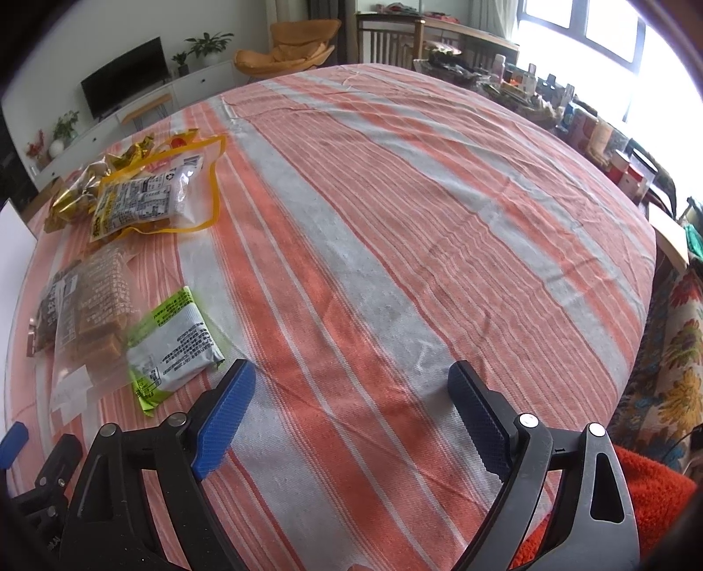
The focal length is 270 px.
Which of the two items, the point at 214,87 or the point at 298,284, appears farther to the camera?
the point at 214,87

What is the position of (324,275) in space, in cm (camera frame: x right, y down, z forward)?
(-1.3, -0.9, 15.1)

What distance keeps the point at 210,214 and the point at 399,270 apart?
147 millimetres

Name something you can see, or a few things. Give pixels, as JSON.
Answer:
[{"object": "red cloth", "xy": [633, 496]}, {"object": "flowered fabric", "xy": [668, 360]}, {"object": "pouch", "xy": [88, 321]}]

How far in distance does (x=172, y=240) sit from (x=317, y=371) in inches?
5.92

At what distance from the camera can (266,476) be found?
94 mm

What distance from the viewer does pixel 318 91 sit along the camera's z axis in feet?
1.16

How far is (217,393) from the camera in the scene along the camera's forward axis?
0.282 ft

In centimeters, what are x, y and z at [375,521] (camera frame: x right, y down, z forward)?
(1.2, 9.7, 8.3)

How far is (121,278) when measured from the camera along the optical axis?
124 millimetres

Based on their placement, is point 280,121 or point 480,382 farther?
point 280,121

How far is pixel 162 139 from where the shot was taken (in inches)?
11.85

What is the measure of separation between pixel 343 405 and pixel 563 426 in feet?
0.39

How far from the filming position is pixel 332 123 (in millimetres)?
269

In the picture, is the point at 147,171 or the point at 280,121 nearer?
the point at 147,171

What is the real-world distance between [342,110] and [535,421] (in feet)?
1.17

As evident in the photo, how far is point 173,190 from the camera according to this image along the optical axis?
17.0cm

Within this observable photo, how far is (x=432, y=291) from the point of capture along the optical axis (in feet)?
0.47
